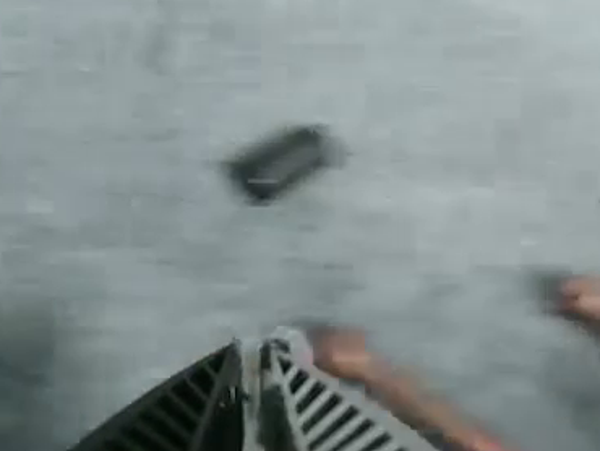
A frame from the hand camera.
1. Pick the nearer of the surface at x=438, y=378 and the surface at x=521, y=115.
surface at x=438, y=378
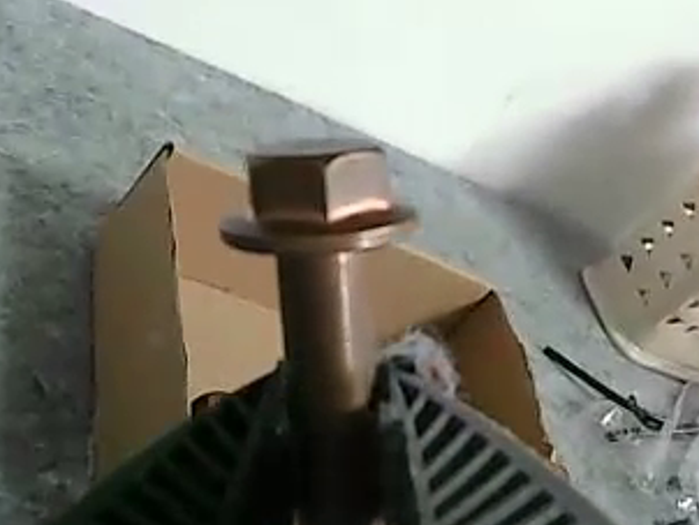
2. Pick the nearer of the surface at x=75, y=313 and the surface at x=561, y=116.
surface at x=75, y=313
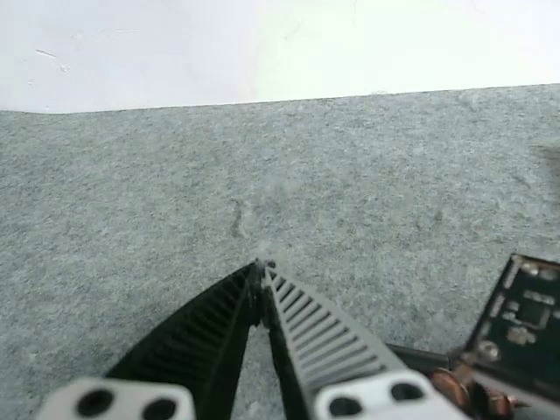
3. Pick the nearer of the surface at x=551, y=200 and the surface at x=331, y=70.
surface at x=551, y=200
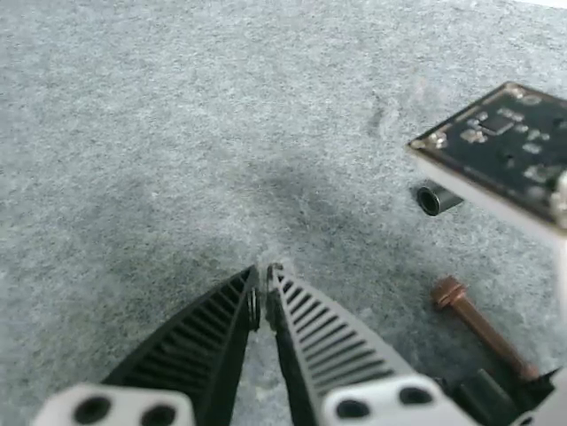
4. Pick the nearer of the surface at x=354, y=58 and the surface at x=1, y=183.
surface at x=1, y=183
